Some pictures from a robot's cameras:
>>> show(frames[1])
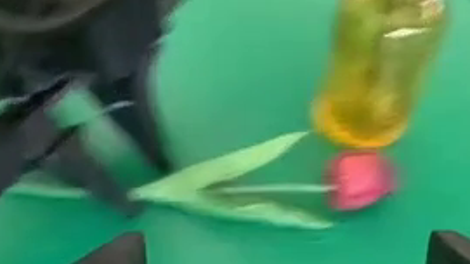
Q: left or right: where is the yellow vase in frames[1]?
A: right
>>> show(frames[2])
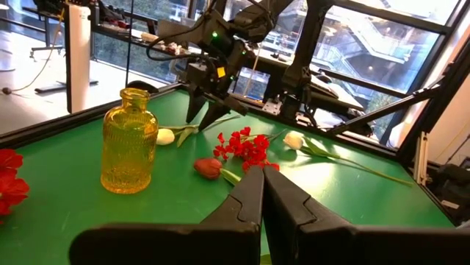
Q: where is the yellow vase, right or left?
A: left
